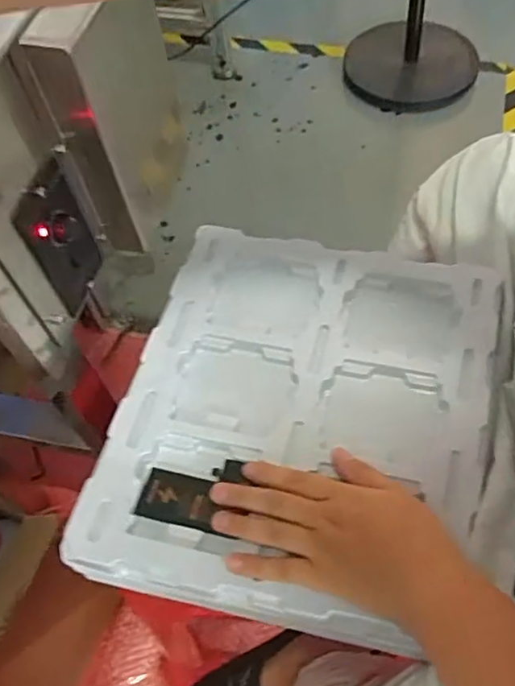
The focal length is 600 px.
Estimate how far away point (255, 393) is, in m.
0.46
